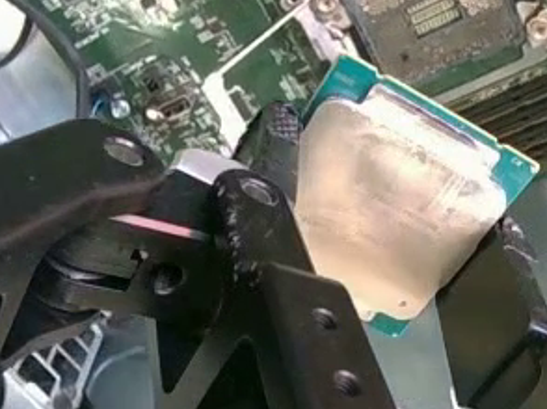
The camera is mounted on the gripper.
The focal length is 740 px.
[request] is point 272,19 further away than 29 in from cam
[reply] no
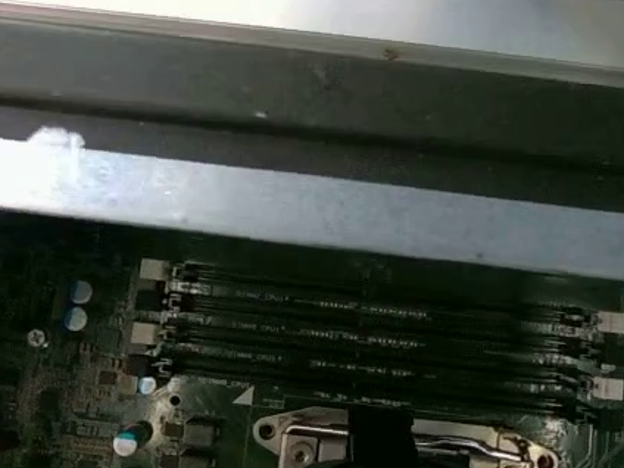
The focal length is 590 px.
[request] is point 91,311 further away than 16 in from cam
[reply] no
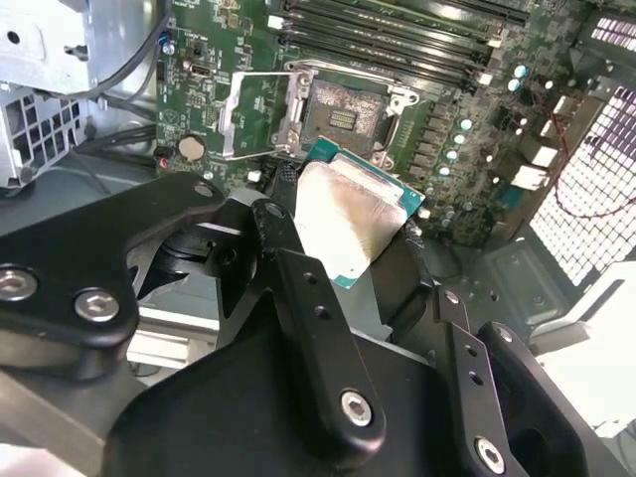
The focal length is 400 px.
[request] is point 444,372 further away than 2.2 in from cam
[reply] yes
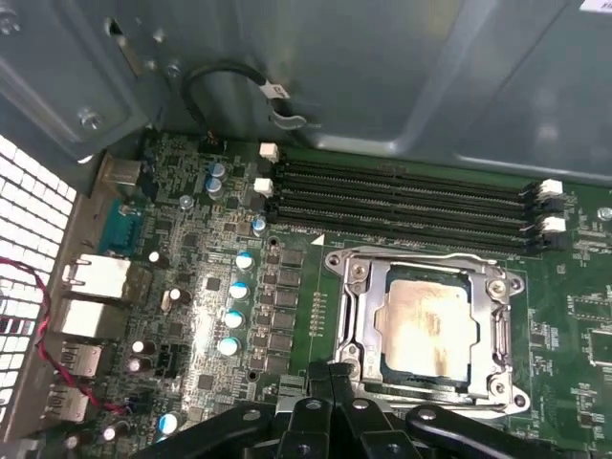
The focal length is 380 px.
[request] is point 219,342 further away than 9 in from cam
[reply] no
